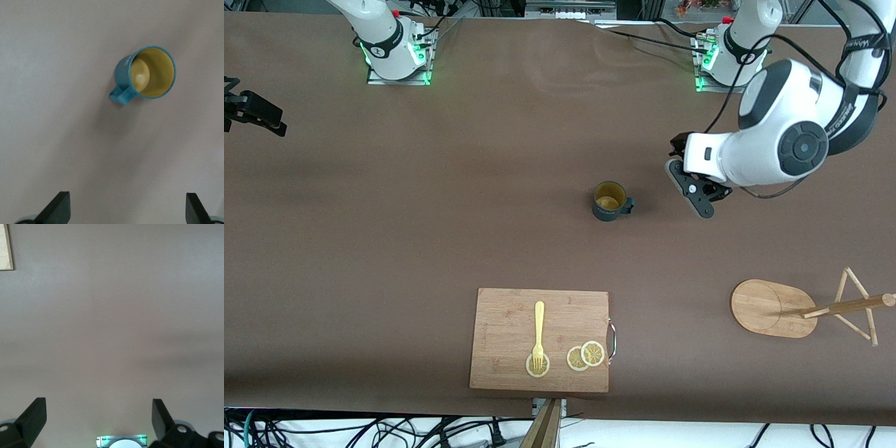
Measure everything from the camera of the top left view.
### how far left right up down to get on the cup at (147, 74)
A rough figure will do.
2 cm to the right; 14 cm up

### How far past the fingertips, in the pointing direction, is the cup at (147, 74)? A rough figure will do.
25 cm

